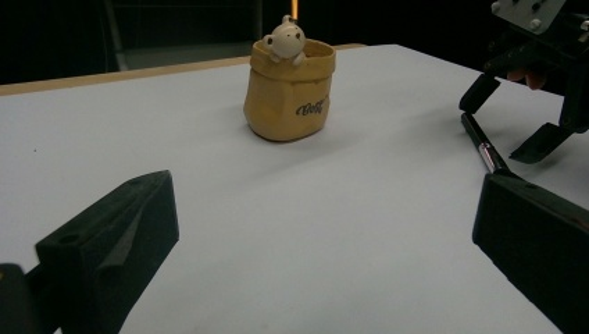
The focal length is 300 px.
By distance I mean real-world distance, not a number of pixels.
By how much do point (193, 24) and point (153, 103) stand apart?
1487mm

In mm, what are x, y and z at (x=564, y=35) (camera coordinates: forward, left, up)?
(233, -210, 103)

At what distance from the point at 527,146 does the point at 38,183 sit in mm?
384

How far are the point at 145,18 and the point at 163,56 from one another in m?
0.192

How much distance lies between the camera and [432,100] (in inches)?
15.85

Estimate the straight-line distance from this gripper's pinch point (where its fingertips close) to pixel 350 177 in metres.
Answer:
0.140

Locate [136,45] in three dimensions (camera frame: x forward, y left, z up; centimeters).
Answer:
(150.9, 79.7, 61.6)

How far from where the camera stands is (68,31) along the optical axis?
140.4 cm

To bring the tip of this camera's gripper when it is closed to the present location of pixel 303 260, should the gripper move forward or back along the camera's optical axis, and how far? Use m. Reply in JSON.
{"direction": "forward", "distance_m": 0.064}

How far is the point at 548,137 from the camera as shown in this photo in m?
0.246

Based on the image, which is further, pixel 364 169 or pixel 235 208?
pixel 364 169

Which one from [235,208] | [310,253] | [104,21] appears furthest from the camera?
[104,21]

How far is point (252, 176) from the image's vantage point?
0.791 feet

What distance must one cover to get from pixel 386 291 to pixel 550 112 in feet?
1.304

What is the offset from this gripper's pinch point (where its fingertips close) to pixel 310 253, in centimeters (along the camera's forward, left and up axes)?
(6.9, 0.0, -4.5)

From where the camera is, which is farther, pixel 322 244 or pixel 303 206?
pixel 303 206

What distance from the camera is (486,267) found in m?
0.184

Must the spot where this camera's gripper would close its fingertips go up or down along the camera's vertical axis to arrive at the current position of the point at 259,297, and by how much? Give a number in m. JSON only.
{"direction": "down", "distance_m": 0.060}

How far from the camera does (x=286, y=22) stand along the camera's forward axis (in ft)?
0.765

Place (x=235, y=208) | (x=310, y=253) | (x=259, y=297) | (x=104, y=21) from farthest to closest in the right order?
(x=104, y=21) → (x=235, y=208) → (x=310, y=253) → (x=259, y=297)

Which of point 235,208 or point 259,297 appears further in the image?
point 235,208

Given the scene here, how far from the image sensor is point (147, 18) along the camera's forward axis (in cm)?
147.6

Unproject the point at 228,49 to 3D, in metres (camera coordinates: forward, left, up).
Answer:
(1.753, 0.388, 0.688)

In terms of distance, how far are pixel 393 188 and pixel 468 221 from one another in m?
0.057

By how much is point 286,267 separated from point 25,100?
1.116ft

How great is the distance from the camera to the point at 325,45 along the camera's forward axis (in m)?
0.289

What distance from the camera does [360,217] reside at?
0.693 feet
